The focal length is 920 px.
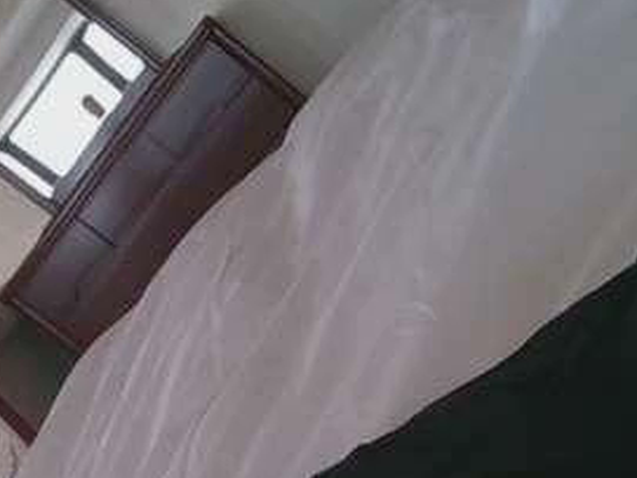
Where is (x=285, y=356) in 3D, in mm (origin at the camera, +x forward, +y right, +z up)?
(567, -21, -73)

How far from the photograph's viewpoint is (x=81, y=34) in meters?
3.320

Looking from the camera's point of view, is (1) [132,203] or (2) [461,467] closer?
(2) [461,467]

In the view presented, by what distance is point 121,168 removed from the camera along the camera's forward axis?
298.2cm

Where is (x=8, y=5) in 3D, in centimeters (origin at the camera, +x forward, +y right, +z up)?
(327.6, -110.5, 83.1)

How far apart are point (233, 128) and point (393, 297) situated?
254.8 centimetres

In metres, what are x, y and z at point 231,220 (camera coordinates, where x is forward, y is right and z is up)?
(1.177, -0.112, 0.022)

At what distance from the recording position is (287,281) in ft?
2.352

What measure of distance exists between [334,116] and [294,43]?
2.458m

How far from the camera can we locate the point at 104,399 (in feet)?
3.555

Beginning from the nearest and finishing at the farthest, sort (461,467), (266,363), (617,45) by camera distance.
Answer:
(461,467) < (617,45) < (266,363)

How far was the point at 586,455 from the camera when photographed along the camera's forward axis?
27.1 cm

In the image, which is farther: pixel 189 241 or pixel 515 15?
pixel 189 241

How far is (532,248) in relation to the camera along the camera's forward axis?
0.400m

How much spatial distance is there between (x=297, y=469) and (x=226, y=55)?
2.607 metres

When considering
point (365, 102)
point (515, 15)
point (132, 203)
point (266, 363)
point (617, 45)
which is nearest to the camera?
point (617, 45)

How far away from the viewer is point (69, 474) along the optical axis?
976mm

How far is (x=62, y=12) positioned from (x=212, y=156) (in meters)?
0.844

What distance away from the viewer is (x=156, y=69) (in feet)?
11.021

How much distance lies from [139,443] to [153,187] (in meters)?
2.312

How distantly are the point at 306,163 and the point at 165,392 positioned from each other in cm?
32.2

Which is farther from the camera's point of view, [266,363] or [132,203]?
[132,203]

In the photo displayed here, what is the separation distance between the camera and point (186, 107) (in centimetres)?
295.7
